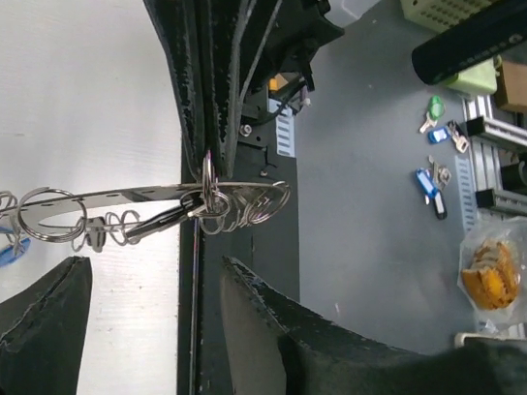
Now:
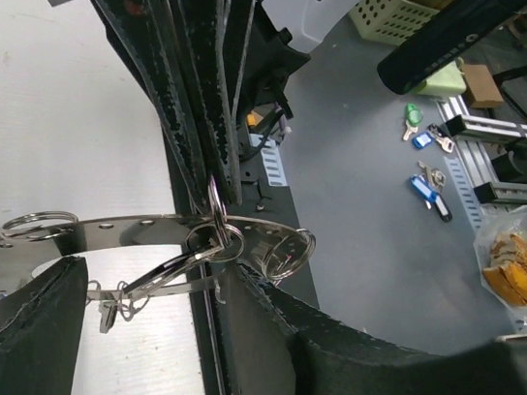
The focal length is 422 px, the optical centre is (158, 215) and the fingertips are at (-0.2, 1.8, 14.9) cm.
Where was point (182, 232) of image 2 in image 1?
[177, 194]
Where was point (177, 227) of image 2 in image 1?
[174, 192]
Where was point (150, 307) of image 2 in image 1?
[142, 248]
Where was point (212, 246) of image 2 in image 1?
[203, 203]
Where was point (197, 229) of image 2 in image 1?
[190, 193]
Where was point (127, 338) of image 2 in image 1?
[115, 273]
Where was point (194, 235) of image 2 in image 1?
[188, 197]
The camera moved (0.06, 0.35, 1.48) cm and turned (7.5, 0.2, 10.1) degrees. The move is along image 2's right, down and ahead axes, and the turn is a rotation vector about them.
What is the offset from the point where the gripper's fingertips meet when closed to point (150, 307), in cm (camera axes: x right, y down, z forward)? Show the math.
Match in image 1: (142, 248)
Lens distortion: small
Without the rotation = (142, 248) rotated by (-7.5, -0.2, -10.1) degrees = (151, 307)
Disparity in x = 151 - 150 = 1 px, too small to triangulate
Depth ≈ 39.4 cm
Right of the camera = (x - centre x) * depth / focal length = (150 - 158) * 39.4 / 422 = -0.7 cm
Down from the camera = (y - centre y) * depth / focal length = (307 - 215) * 39.4 / 422 = 8.6 cm
From the fingertips = (right, down, depth) - fingertips = (-0.7, 8.6, 39.4) - (-0.2, 1.8, 14.9) = (-0.5, 6.8, 24.5) cm
Would the fingertips close on that exact spot? no
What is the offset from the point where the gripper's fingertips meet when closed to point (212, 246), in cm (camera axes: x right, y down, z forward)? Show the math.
Match in image 1: (203, 203)
Lens distortion: small
Without the rotation = (203, 203) rotated by (-7.5, -0.2, -10.1) degrees = (204, 250)
Disparity in x = 204 - 212 = -8 px, too small to triangulate
Depth ≈ 13.5 cm
Right of the camera = (x - centre x) * depth / focal length = (212 - 158) * 13.5 / 422 = 1.7 cm
Down from the camera = (y - centre y) * depth / focal length = (246 - 215) * 13.5 / 422 = 1.0 cm
From the fingertips = (right, down, depth) - fingertips = (1.7, 1.0, 13.5) - (-0.2, 1.8, 14.9) = (1.9, -0.8, -1.4) cm
Would the fingertips close on that exact spot? maybe
